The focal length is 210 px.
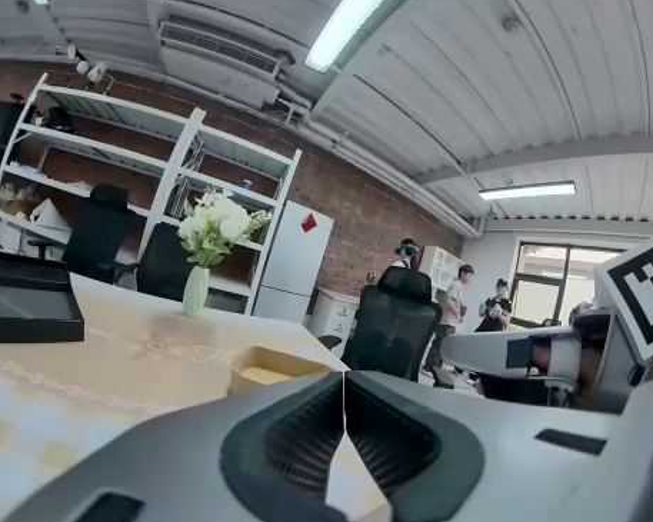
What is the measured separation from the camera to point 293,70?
1.84 m

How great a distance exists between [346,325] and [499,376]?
7.759 ft

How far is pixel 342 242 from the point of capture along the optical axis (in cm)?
290.5

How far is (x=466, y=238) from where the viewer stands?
4.04 meters

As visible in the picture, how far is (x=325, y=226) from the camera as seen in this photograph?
2127 millimetres

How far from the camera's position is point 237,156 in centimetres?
205.8

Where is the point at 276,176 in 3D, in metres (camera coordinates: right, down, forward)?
(-0.581, -0.972, 2.386)

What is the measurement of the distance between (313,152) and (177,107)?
1.71 metres

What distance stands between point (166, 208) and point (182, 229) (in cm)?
208.5

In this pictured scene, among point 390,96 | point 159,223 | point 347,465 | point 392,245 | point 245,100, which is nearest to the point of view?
point 347,465

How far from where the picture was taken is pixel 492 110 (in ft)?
4.80

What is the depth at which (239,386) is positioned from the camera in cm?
26.4

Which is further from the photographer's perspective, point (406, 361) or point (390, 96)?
point (390, 96)

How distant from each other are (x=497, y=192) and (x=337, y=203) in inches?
80.04

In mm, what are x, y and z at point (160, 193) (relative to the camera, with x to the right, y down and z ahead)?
(-1332, -544, 1480)

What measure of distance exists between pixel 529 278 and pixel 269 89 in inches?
188.23

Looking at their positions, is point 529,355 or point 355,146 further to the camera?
point 355,146

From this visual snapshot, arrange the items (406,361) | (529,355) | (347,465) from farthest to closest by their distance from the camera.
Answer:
(406,361) → (347,465) → (529,355)

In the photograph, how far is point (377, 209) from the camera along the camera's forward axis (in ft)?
10.14

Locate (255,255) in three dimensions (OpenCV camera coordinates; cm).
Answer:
(-79.8, -6.6, 236.0)

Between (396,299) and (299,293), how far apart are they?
1093mm

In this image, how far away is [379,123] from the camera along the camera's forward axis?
232.6 centimetres

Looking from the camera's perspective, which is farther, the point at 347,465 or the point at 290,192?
the point at 290,192
